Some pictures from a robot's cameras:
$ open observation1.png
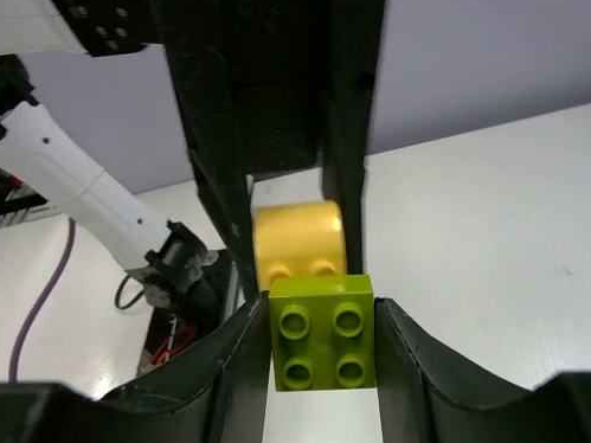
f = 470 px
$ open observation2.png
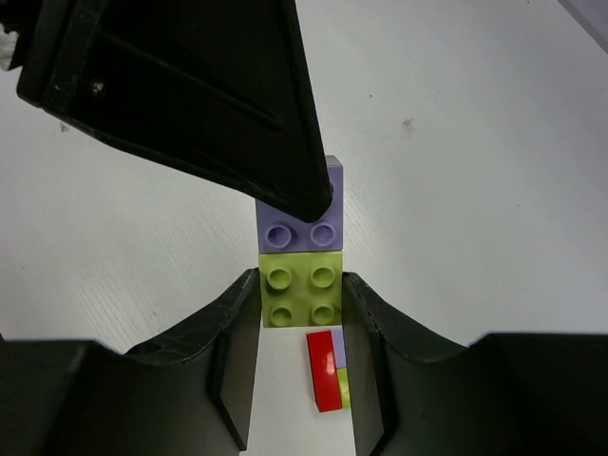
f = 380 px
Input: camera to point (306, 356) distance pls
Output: 33.9 cm
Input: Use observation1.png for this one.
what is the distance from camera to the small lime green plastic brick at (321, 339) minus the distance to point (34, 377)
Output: -53.9 cm
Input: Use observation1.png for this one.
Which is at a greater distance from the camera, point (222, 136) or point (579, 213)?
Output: point (579, 213)
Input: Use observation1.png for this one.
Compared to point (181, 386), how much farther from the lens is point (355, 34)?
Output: 9.0 cm
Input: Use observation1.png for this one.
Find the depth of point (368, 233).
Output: 64.3 cm
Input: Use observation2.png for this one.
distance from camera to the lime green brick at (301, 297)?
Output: 14.0 cm
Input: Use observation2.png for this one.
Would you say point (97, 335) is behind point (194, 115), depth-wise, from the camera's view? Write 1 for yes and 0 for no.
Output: 1
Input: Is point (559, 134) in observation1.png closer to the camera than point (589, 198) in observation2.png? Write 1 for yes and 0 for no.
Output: 0
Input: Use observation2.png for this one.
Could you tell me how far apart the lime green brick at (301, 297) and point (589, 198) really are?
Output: 39.4 cm
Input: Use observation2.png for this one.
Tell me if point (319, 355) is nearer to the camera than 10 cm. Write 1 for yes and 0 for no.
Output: 0
